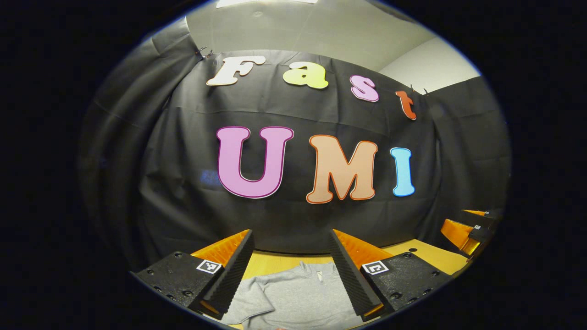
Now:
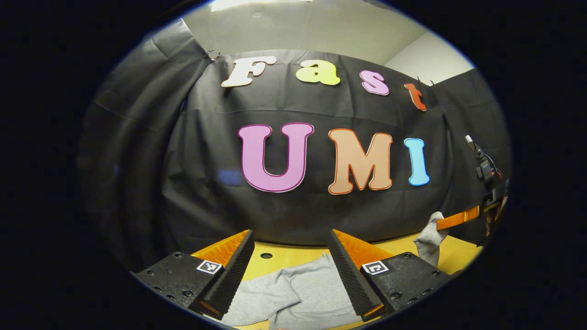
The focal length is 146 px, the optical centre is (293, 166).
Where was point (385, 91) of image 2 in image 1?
[374, 98]
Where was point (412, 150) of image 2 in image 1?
[398, 159]
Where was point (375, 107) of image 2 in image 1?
[362, 114]
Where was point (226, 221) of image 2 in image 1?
[201, 224]
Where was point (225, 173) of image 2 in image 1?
[201, 174]
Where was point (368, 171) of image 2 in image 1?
[350, 180]
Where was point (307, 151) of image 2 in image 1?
[286, 157]
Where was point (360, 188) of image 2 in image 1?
[340, 197]
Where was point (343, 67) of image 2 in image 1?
[334, 70]
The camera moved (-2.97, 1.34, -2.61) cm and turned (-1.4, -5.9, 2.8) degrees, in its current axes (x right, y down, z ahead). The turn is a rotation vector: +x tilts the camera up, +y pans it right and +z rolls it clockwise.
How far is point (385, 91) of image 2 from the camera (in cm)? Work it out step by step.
Same point in image 1: (374, 98)
Lens distortion: too large to triangulate
Depth ~ 63.5 cm
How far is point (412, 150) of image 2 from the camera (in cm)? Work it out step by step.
Same point in image 1: (398, 159)
Lens distortion: too large to triangulate
Depth ~ 55.3 cm
